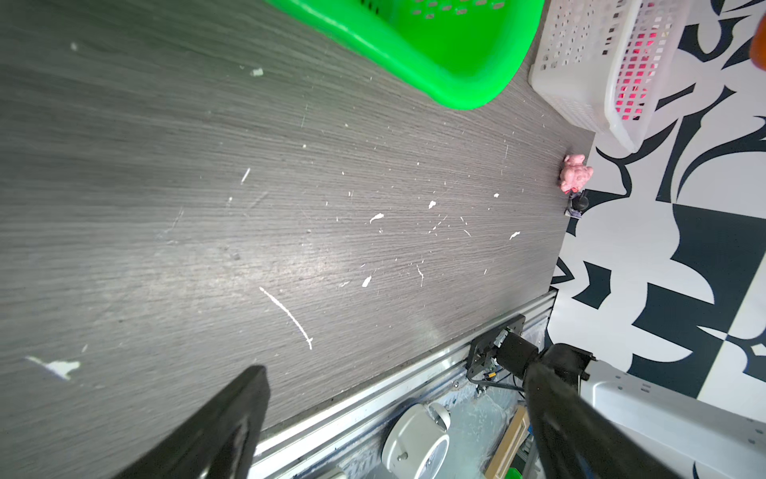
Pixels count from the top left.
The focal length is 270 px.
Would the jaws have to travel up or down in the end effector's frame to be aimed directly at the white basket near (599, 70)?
It's up.
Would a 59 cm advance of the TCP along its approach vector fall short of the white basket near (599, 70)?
no
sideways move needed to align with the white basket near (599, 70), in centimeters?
Roughly 21.3 cm to the right.
